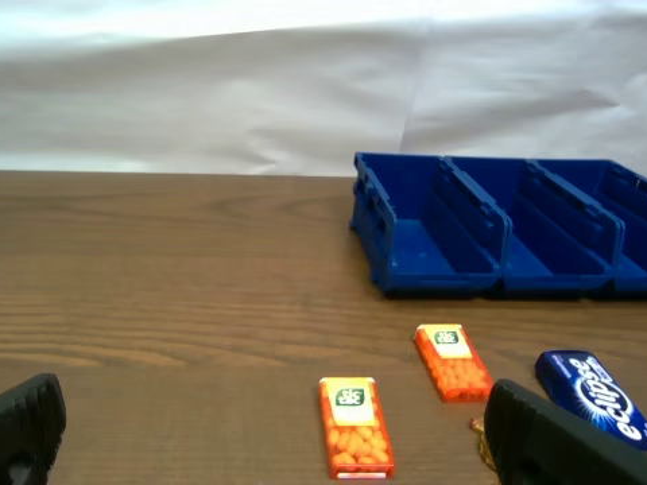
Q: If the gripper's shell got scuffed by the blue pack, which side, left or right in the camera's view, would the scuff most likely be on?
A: right
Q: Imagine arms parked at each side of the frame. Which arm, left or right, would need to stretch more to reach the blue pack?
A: left
